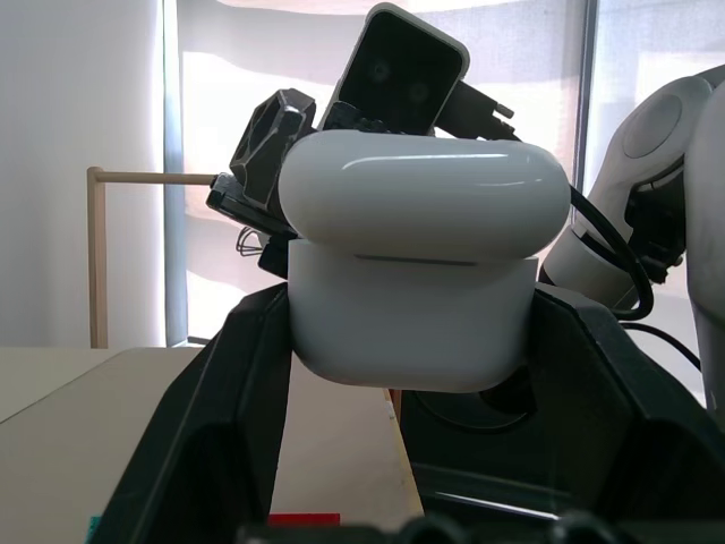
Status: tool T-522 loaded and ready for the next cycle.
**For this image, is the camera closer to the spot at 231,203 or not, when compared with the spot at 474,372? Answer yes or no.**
No.

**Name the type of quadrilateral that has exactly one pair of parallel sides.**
It is called a trapezoid, or a trapezium in British English.

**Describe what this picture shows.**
A gripper's dark fingers hold a glossy white case in front of a robot arm with cameras attached, with a pale tabletop and bright shaded windows behind.

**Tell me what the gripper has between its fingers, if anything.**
It is holding a small, glossy white case with rounded edges and a slightly open lid.

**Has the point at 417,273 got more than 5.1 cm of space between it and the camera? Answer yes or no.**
Yes.

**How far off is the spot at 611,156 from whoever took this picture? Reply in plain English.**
Measured from the camera, the spot at 611,156 is 27.3 cm away.

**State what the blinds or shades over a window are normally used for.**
Blocking or softening sunlight

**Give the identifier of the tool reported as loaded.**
T-522

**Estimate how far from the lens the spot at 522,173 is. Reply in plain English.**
Seen from the camera, the spot at 522,173 lies at a depth of 7.3 cm.

